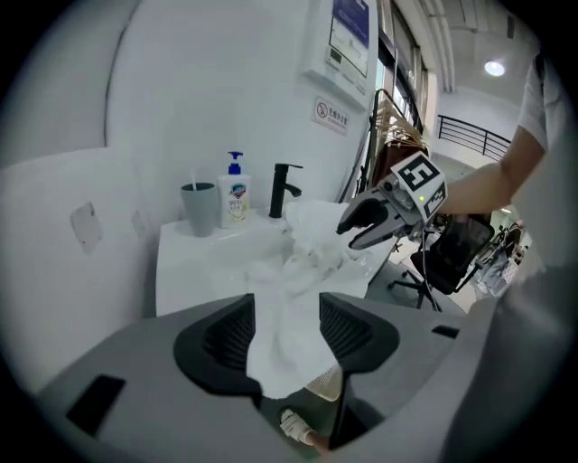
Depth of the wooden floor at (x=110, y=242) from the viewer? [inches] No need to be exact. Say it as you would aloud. no wooden floor in view
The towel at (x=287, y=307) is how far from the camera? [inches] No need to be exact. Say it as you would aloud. eight inches
